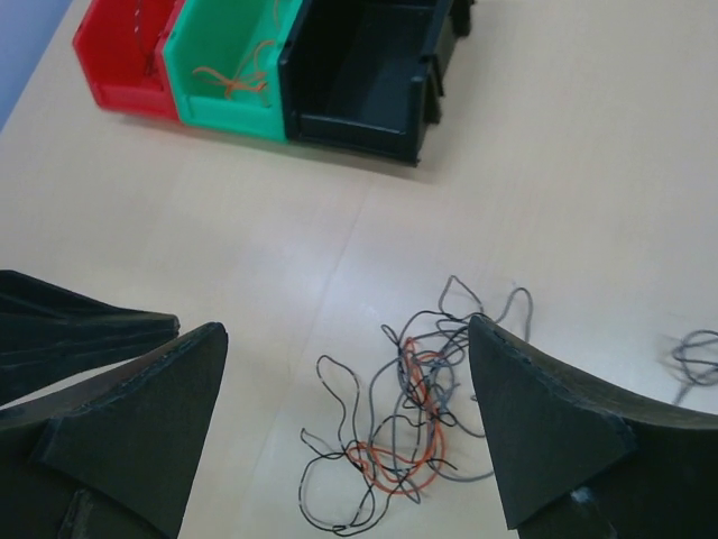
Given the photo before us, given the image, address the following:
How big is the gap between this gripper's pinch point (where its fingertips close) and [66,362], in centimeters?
10.4

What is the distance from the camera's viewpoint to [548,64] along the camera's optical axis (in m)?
0.366

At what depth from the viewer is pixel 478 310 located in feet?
1.085

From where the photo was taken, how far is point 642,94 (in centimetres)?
33.7

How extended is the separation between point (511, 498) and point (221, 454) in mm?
305

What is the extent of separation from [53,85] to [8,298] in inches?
20.01

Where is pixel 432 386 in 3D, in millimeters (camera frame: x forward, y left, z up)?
(325, -52, -84)

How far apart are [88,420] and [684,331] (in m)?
0.338

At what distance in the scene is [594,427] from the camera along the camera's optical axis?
6.8cm

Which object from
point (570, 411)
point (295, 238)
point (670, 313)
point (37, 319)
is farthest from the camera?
point (295, 238)

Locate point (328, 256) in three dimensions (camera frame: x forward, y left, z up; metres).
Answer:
(0.376, 0.028, 0.013)

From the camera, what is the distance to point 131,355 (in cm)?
17.8

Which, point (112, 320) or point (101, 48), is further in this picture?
point (101, 48)

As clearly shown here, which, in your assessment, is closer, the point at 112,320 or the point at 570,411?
the point at 570,411

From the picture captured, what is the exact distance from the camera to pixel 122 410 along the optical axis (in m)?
0.085

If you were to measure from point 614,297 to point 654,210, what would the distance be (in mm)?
70

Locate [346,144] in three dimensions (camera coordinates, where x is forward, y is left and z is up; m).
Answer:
(0.363, 0.012, 0.105)

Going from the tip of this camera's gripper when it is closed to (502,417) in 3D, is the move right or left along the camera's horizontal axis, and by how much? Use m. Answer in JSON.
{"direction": "right", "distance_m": 0.041}

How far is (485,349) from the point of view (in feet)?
0.421

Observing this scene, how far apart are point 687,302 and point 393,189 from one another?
227 mm

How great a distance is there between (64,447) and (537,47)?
1.384 feet

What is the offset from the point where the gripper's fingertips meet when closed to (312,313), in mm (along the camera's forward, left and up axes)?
(218, 35, -15)

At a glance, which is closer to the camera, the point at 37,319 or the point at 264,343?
the point at 37,319

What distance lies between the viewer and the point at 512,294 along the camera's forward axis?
32.7 cm

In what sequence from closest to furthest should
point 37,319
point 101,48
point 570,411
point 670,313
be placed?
point 570,411 < point 37,319 < point 670,313 < point 101,48

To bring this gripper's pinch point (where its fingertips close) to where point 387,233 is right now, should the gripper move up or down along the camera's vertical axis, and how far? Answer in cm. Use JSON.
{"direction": "up", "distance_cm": 5.1}

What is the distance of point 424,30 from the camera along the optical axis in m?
0.405
